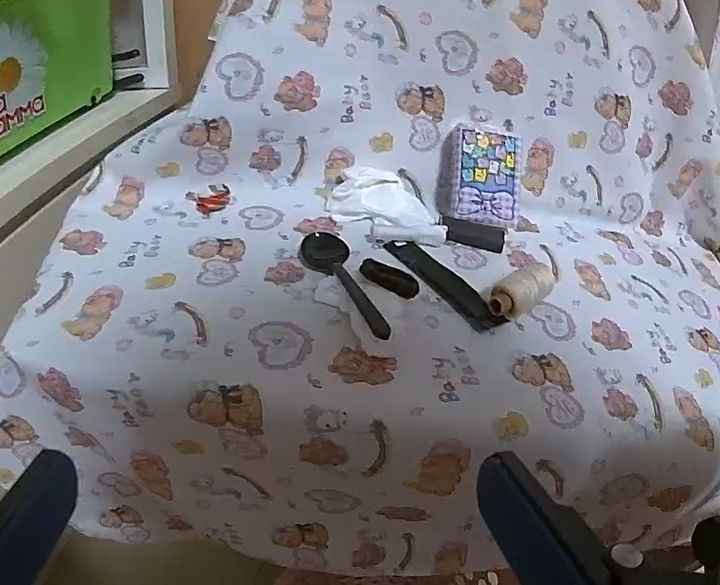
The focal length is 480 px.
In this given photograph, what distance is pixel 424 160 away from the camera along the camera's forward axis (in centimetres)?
36.4

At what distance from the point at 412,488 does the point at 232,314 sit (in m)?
0.135

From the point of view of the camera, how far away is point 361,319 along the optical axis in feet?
0.851

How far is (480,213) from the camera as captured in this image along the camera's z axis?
0.339m

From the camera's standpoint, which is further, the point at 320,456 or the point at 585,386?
the point at 585,386

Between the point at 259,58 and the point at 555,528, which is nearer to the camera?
the point at 555,528

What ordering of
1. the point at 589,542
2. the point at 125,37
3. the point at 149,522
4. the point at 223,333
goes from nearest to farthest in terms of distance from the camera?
the point at 589,542
the point at 223,333
the point at 149,522
the point at 125,37

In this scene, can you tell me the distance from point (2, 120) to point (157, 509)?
373mm

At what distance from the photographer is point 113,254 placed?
284mm

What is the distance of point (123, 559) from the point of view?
46.6 cm

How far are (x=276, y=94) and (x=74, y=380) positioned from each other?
0.760 feet

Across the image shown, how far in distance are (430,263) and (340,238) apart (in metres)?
0.066

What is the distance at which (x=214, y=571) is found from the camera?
484mm

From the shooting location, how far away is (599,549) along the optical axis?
0.069m

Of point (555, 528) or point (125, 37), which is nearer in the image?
point (555, 528)

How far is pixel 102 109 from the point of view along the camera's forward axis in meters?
0.470

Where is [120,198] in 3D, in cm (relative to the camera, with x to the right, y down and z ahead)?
(-18.5, -7.7, 33.2)

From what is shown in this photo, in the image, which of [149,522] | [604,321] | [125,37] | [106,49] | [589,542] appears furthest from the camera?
[125,37]

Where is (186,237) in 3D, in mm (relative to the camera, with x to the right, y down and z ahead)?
(-117, -38, 306)

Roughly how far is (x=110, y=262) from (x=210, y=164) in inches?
4.32

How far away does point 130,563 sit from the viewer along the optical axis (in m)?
0.465

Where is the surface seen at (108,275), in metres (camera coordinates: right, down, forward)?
(-0.156, -0.012, 0.266)

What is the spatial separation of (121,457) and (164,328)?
0.086 meters
